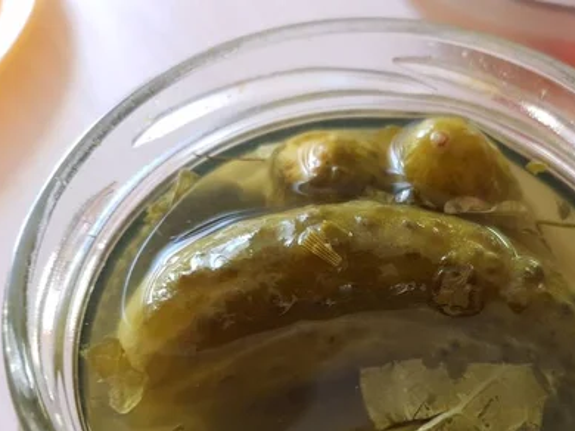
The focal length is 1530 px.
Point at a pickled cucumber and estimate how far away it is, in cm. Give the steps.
Pixel: (316, 275)
Edges: (127, 307), (531, 257)
Span in the image = sqrt((531 - 127)**2 + (307 - 257)**2) = 407 px
Real span ~ 5.3 cm
Distance = focal length * real span / span in the image = 1530 * 5.3 / 407 = 19.9 cm
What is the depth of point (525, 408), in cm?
19.6
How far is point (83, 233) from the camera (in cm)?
20.9
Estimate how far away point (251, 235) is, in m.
0.199
